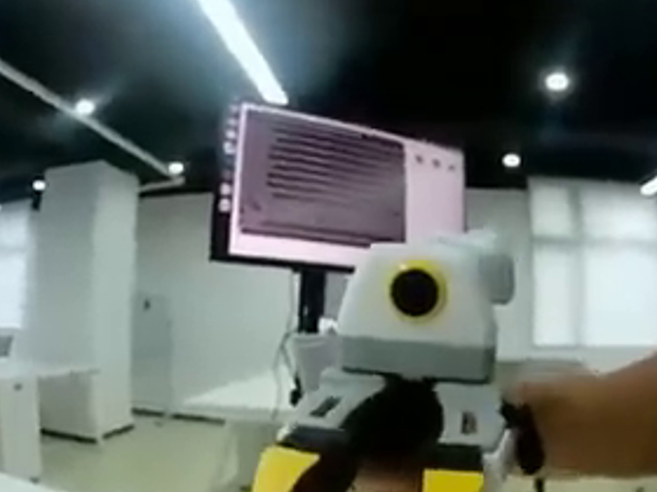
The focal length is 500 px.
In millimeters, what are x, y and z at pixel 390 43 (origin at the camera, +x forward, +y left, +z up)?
(2983, -390, 1308)

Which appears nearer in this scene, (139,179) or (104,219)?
(104,219)

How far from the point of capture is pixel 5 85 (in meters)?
3.097

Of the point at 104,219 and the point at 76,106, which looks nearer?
the point at 76,106

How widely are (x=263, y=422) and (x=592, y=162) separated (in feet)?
12.925

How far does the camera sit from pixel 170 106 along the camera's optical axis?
3701 mm

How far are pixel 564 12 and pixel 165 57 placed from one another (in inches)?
99.00

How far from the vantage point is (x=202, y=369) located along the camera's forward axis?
477.9cm

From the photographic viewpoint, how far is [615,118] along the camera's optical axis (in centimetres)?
355.6

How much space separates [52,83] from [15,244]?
2490mm

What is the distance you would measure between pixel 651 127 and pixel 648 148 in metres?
0.395

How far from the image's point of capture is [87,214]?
4.126 meters

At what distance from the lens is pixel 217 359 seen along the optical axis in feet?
15.679

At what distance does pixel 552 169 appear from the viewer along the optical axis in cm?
460.7

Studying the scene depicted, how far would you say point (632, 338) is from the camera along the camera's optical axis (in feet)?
13.793

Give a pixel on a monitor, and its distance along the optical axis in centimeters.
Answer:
[339,188], 103.6 centimeters

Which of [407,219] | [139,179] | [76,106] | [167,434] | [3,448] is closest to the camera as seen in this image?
[407,219]

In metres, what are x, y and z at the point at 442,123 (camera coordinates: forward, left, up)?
(3.988, -0.937, 1.041)
